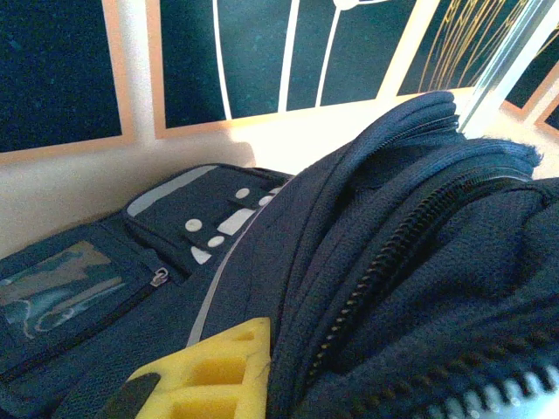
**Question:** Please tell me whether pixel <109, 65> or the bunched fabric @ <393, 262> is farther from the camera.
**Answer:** pixel <109, 65>

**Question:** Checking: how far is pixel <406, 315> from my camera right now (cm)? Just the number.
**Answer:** 6.1

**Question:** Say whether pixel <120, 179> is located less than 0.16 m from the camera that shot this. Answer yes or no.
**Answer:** No

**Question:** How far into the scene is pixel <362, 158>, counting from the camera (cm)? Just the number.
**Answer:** 9.2

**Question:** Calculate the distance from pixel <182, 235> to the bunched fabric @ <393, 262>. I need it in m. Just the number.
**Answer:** 0.277

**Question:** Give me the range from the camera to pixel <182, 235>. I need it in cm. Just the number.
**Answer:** 32.2

